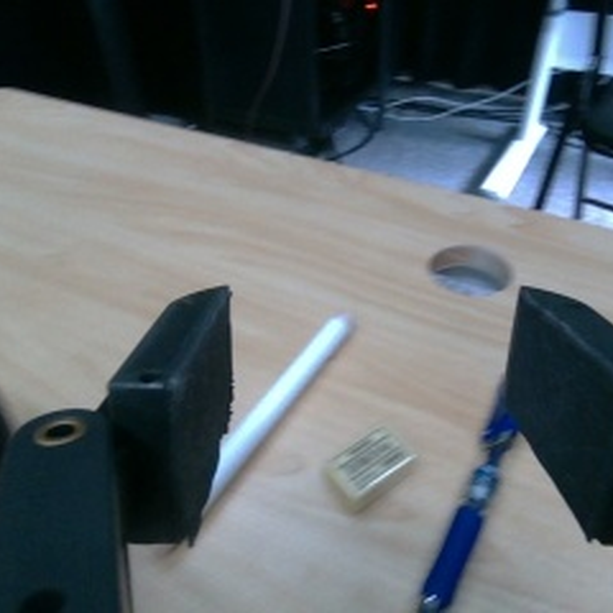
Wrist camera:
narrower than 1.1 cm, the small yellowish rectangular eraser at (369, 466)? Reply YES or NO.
NO
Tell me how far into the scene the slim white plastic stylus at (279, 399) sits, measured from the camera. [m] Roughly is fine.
Around 0.26 m.
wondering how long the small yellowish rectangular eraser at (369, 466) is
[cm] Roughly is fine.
close to 3 cm
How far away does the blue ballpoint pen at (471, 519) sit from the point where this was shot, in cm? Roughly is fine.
It's 21 cm away.
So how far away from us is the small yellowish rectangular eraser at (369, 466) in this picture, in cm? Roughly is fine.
23 cm, roughly.
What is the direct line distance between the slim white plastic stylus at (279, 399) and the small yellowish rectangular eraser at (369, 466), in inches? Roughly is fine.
I'd say 2 in.
